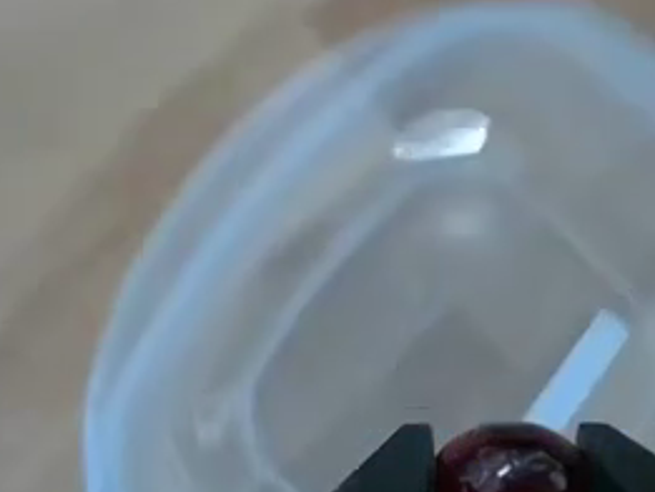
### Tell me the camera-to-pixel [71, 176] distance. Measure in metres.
0.207 meters

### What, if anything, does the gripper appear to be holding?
The gripper appears to be holding a shiny, rounded, dark red object between its fingers.

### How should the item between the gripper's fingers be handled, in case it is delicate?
Grip gently, without squeezing hard.

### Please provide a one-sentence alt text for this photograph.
A wrist-camera view looks down on a translucent plastic container resting on a brownish surface, with dark gripper fingers at the bottom edge.

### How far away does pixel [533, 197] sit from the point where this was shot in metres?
0.221 meters

